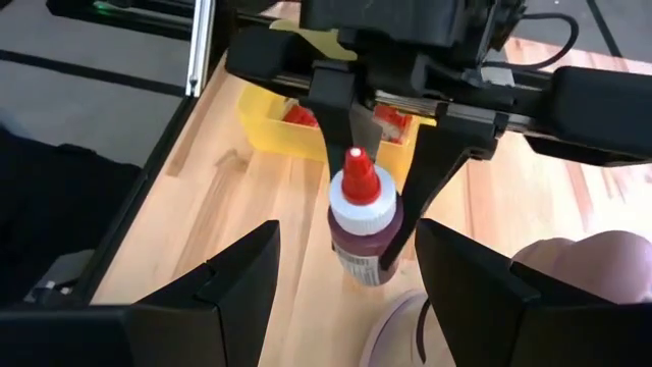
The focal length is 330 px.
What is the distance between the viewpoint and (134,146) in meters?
1.268

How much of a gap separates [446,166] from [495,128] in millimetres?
24

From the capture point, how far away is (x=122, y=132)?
1.302 meters

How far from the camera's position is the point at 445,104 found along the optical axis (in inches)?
5.68

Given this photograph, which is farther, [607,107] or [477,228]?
[477,228]

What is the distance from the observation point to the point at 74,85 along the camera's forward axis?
1414 mm

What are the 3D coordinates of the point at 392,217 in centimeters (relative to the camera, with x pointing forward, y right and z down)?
(13.6, 2.8, 1.5)

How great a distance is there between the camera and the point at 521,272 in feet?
0.224

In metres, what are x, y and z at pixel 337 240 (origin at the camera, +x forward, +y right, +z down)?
(0.144, 0.006, 0.025)

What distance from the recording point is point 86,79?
1438 mm

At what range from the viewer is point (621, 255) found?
0.328 feet

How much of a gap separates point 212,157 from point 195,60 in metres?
0.147

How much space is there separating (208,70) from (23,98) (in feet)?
4.601

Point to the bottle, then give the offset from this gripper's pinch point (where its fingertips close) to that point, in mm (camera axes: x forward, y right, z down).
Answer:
(363, 220), offset (18, 4, -3)

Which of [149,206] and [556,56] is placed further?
[556,56]

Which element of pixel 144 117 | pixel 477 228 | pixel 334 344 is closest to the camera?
pixel 334 344

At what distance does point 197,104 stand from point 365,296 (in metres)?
0.327

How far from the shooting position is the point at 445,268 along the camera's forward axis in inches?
3.34
